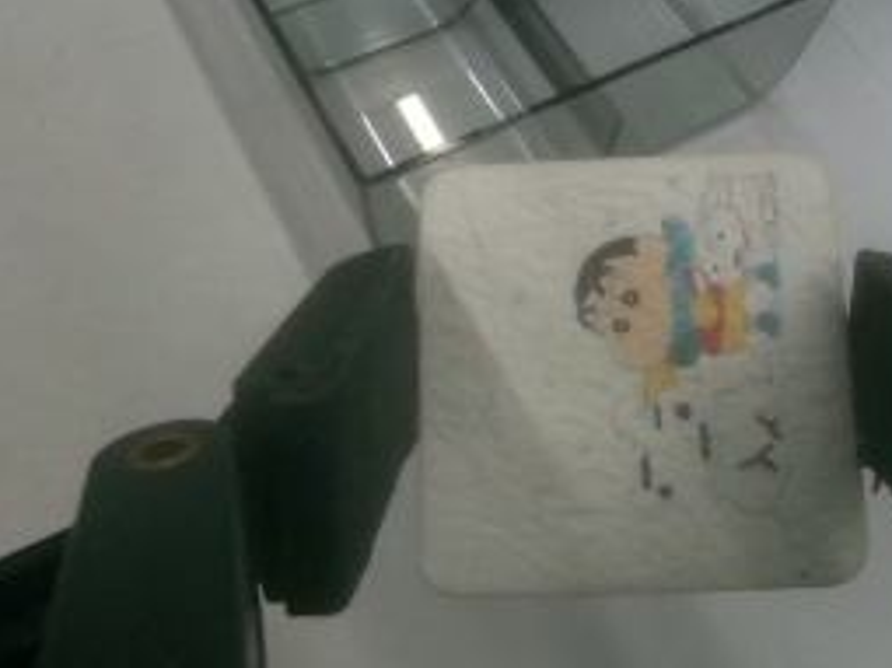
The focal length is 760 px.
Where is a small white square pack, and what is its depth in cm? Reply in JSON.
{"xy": [638, 438], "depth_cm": 8.7}
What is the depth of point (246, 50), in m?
0.202
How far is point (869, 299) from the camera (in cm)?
8.7
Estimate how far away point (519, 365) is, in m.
0.089
